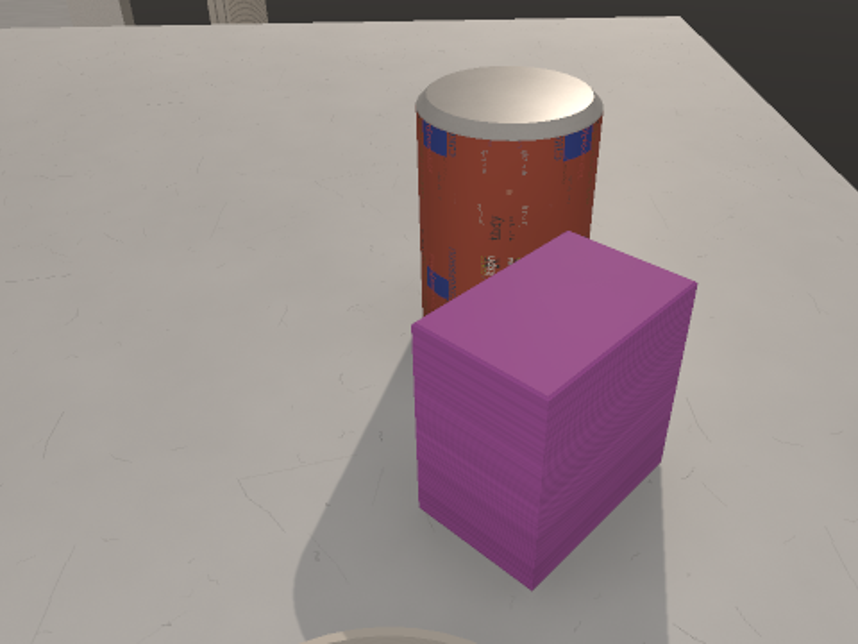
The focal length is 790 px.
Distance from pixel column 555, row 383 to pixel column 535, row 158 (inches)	4
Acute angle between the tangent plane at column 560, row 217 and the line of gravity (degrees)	0
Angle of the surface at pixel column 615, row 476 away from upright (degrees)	0
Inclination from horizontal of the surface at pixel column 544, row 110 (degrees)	0
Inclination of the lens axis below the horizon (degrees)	35
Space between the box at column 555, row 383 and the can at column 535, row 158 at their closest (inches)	1
